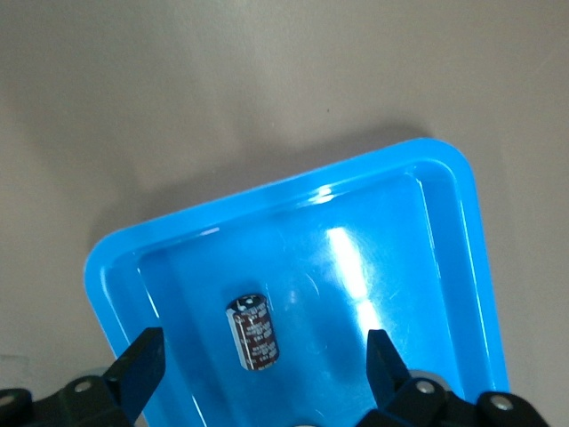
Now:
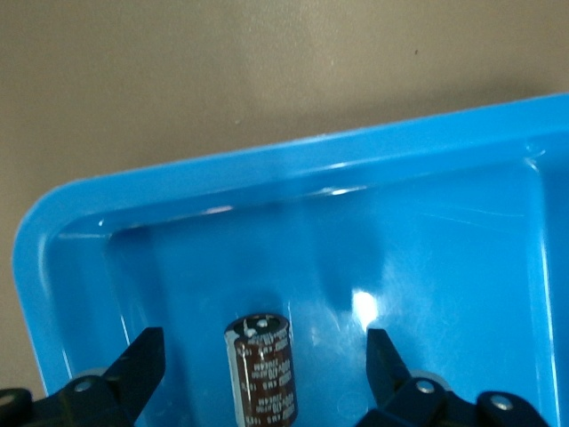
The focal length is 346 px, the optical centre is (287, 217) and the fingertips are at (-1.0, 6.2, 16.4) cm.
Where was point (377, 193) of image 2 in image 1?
[318, 206]
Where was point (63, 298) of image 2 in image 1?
[119, 302]
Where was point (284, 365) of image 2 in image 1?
[266, 325]
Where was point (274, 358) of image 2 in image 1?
[259, 321]
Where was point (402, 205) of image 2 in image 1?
[336, 212]
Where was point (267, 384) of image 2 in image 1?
[256, 338]
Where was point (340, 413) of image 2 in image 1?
[309, 350]
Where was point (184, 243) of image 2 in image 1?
[190, 255]
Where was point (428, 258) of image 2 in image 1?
[357, 243]
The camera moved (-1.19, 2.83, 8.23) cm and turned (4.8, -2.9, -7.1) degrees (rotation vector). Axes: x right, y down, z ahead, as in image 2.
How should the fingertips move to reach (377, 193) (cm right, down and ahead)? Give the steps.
Same point in image 1: (318, 206)
Lens distortion: small
Corrected for the turn = (318, 206) rotated by (-4.8, 2.9, 7.1) degrees = (335, 240)
Disparity in y = 240 - 193 = 47 px
Pixels from centre = 240 - 217 = 23 px
Depth = (focal length · move down - pixels from centre · move ahead) / disparity = (346 · 2.83 - 23 · 8.23) / 47 = (979.18 - 189.29) / 47 = 789.89 / 47 = 16.8 cm
Right of the camera = (x - centre x) · depth / focal length = (377 - 287) · 16.8 / 346 = 4.4 cm
Down from the camera = (y - centre y) · depth / focal length = (193 - 217) · 16.8 / 346 = -1.2 cm
From the fingertips = (right, down, depth) - fingertips = (4.4, -1.2, 16.8) - (-1.0, 6.2, 16.4) = (5.4, -7.4, 0.4) cm
Between the fingers? no
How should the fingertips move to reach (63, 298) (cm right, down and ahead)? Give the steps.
Same point in image 1: (119, 302)
Lens distortion: small
Corrected for the turn = (119, 302) rotated by (-4.8, 2.9, 7.1) degrees = (126, 310)
Disparity in x = 126 - 63 = 63 px
Pixels from centre = 126 - 287 = -161 px
Depth = (focal length · move right - pixels from centre · move ahead) / disparity = (346 · (-1.19) - (-161) · 8.23) / 63 = (-411.74 - (-1325.03)) / 63 = 913.29 / 63 = 14.5 cm
Right of the camera ≈ -9.5 cm
Down from the camera ≈ 3.5 cm
From the fingertips = (right, down, depth) - fingertips = (-9.5, 3.5, 14.5) - (-1.0, 6.2, 16.4) = (-8.5, -2.7, -1.9) cm
Between the fingers? no
